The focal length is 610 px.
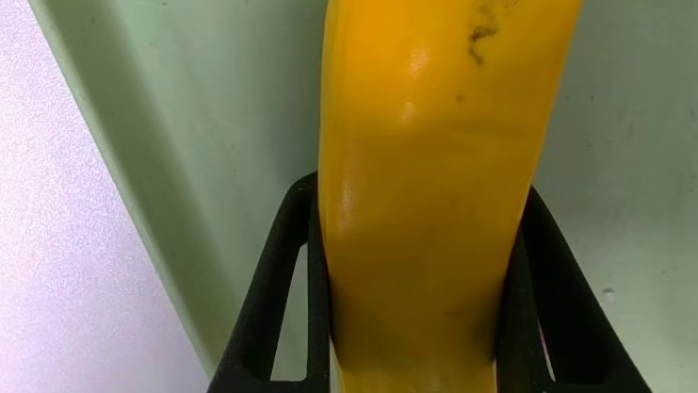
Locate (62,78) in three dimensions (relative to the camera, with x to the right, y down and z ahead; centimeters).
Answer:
(-5.6, -2.3, 11.9)

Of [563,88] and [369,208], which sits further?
[563,88]

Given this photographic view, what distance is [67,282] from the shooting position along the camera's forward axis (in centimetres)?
14.0

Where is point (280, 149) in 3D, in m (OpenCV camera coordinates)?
(-0.014, -0.009, 0.121)

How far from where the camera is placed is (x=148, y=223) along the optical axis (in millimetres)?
120

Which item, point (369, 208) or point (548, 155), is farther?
point (548, 155)

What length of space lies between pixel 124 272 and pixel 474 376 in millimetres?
82

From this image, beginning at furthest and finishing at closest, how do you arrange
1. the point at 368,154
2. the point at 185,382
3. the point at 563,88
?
the point at 185,382 → the point at 563,88 → the point at 368,154

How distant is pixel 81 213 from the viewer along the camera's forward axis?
13.2cm

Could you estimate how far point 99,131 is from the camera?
11.3cm

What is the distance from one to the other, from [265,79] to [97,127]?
0.032 m

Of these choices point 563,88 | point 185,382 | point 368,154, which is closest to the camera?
point 368,154

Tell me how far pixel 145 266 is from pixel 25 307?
0.034 meters

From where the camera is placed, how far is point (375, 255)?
0.294 feet

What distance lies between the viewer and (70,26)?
10.7 cm

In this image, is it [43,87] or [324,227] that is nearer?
[324,227]

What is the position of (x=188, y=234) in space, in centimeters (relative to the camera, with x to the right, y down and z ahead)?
(-3.4, 0.8, 12.9)

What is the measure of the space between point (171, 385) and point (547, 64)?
12.1 cm

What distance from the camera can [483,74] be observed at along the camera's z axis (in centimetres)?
7.6

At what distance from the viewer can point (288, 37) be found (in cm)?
11.1

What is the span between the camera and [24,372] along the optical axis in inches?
6.06
